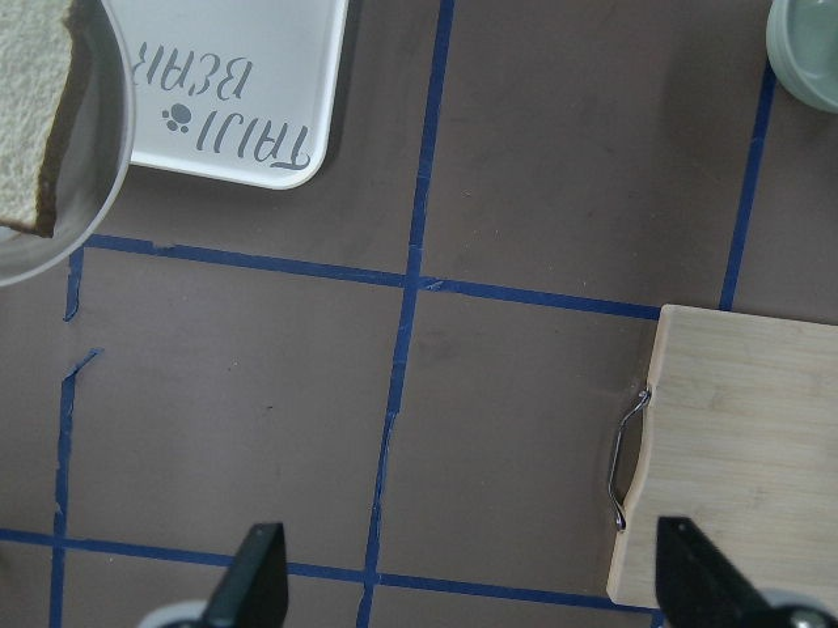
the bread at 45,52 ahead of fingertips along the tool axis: 11.7 cm
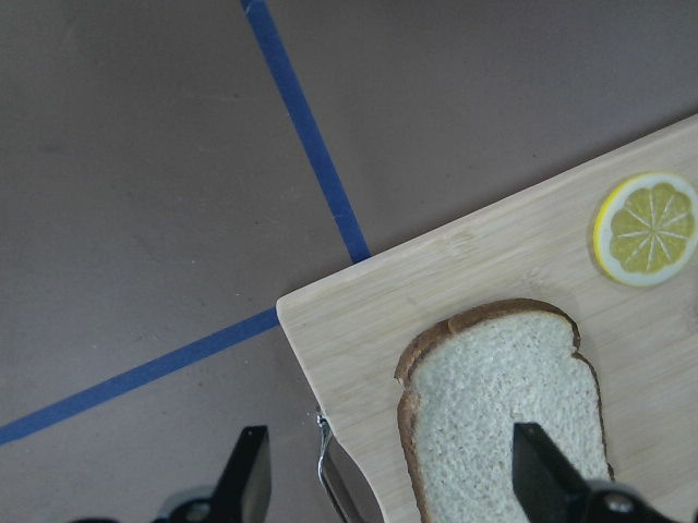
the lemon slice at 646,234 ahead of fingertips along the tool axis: 10.0 cm
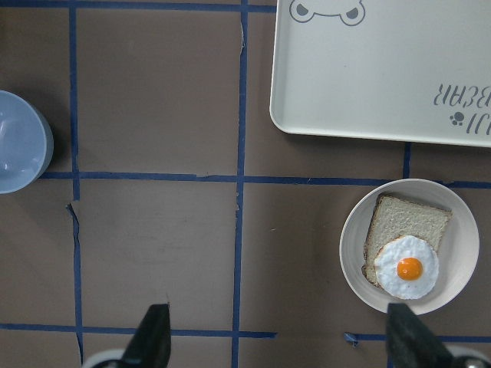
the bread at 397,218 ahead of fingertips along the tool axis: 34.2 cm
